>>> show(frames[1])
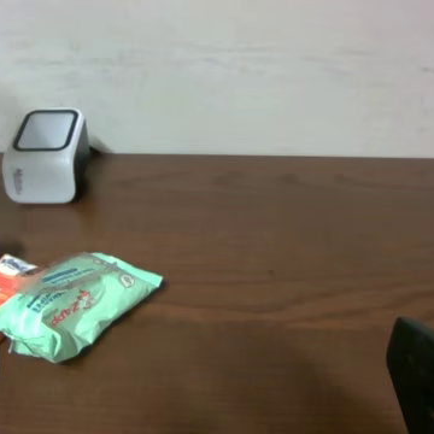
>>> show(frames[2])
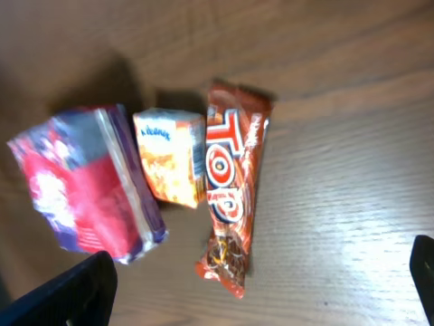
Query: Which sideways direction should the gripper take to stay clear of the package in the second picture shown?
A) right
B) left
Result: A) right
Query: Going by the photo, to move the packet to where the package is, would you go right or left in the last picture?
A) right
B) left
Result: B) left
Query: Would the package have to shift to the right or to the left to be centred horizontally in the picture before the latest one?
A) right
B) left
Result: A) right
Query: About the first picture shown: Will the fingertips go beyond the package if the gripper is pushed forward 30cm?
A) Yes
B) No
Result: A) Yes
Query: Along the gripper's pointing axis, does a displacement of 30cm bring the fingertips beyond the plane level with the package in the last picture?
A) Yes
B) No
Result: A) Yes
